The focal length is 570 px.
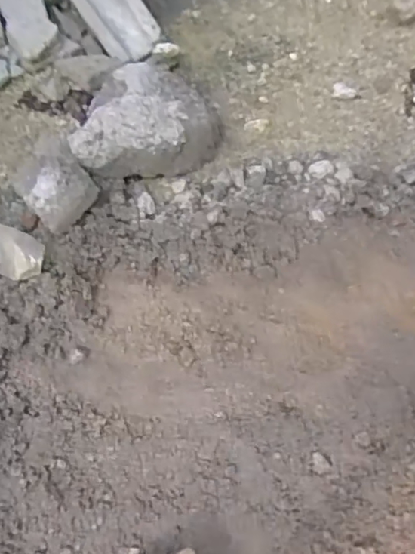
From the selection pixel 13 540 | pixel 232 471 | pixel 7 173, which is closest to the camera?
pixel 13 540

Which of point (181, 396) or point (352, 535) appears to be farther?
point (181, 396)

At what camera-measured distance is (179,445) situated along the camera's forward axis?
2.361ft

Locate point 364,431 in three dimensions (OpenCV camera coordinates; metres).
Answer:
(0.207, 0.203, 0.738)

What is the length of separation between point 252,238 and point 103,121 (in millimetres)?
274

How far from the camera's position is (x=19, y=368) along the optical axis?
771 millimetres

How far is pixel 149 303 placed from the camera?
820 mm

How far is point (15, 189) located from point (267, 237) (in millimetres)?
379

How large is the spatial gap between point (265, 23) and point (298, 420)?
29.02 inches

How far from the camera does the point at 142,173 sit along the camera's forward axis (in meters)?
0.87

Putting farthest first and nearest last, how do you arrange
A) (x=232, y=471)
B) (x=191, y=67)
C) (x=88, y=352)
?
(x=191, y=67)
(x=88, y=352)
(x=232, y=471)

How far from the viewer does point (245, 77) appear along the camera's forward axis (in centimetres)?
100.5

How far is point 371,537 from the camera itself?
2.223 ft

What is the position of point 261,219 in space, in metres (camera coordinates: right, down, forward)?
(0.079, -0.084, 0.840)

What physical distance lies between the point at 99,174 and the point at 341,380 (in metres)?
0.46

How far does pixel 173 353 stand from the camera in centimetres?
78.5

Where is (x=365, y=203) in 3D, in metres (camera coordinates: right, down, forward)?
(0.238, -0.110, 0.861)

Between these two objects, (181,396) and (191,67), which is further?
(191,67)

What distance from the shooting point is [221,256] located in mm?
834

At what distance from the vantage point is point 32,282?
0.78m

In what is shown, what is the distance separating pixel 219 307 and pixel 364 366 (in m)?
0.22

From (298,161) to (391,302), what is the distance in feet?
0.87
